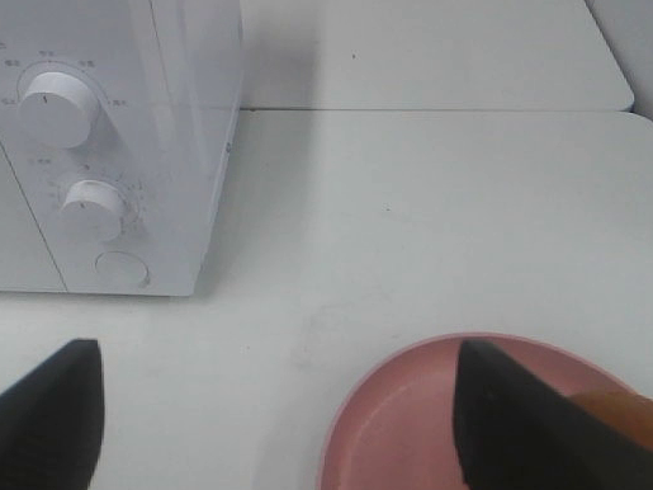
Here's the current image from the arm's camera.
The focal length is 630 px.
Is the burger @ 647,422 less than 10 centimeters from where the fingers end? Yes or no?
no
